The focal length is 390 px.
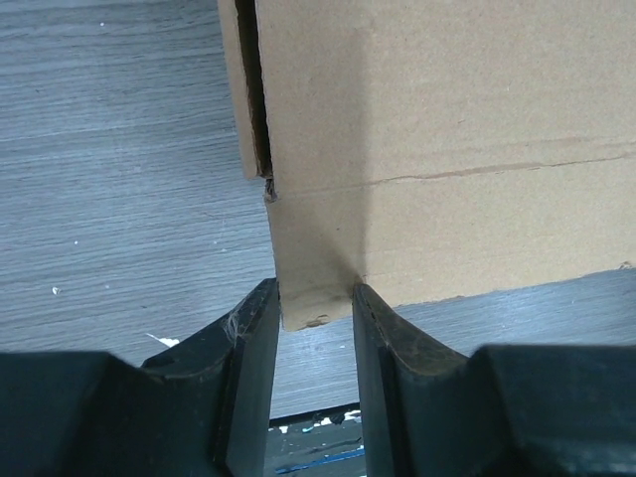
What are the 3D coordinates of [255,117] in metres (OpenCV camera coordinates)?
(-0.018, -0.036, 0.113)

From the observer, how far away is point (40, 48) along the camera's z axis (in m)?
0.148

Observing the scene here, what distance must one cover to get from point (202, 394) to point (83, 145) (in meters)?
0.157

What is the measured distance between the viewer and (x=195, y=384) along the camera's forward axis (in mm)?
53

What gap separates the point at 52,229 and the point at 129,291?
5.0cm

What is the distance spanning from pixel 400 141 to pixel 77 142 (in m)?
0.140

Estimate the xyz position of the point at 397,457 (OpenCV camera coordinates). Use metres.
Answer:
(0.015, 0.041, 0.073)

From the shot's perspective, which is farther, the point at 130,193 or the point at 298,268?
the point at 130,193

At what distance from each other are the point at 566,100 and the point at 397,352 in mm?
105

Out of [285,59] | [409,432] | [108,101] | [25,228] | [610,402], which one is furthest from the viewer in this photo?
[25,228]

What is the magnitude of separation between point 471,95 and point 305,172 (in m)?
0.057

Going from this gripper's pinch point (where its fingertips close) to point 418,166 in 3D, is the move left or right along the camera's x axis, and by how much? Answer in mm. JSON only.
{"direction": "right", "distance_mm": 35}

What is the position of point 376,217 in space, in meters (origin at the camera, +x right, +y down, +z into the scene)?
(0.019, -0.008, 0.131)

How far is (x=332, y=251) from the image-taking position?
0.135 meters

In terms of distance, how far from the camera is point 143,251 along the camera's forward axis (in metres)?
0.202

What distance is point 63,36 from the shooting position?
14.8 cm

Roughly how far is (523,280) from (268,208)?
108 mm

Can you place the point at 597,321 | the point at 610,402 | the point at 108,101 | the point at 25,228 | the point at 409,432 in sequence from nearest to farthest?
the point at 610,402 → the point at 409,432 → the point at 108,101 → the point at 25,228 → the point at 597,321

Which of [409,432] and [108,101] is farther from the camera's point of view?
[108,101]

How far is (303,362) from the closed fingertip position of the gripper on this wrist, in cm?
13.8

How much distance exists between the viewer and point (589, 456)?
29mm

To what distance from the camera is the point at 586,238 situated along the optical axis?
0.151 metres

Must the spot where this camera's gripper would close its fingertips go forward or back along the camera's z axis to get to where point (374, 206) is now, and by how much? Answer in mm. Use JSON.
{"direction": "back", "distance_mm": 20}

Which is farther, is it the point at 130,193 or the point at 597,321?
the point at 597,321

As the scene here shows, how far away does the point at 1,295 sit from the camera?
200 mm

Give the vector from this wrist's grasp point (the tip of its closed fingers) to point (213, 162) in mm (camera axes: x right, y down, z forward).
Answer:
(-48, -54, 35)

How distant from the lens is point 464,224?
13.9 cm
